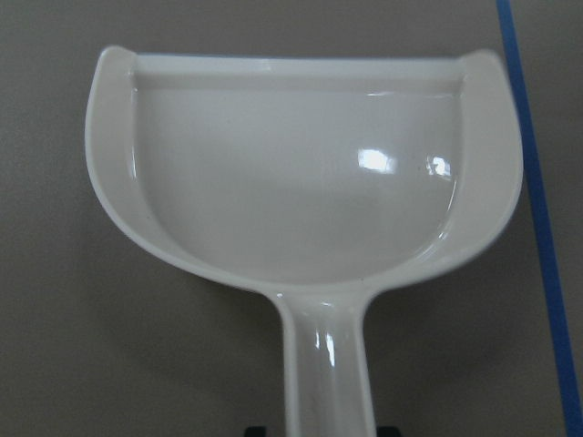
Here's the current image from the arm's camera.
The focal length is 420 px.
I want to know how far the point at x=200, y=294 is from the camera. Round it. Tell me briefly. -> Depth: 23 cm.
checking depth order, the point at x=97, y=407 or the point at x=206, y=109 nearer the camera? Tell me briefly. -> Looks like the point at x=97, y=407.
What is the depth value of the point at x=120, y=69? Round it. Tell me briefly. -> Looks like 25 cm.
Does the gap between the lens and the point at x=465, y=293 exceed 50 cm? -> No
